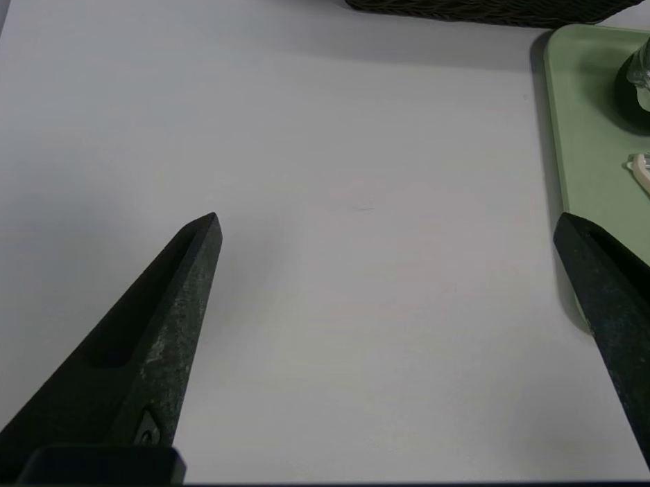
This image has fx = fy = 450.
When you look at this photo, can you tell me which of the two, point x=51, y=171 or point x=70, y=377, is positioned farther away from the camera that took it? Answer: point x=51, y=171
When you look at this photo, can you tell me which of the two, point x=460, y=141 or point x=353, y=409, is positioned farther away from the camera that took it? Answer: point x=460, y=141
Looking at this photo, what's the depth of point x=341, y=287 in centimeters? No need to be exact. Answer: 31 cm
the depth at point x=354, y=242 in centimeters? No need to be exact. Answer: 32 cm
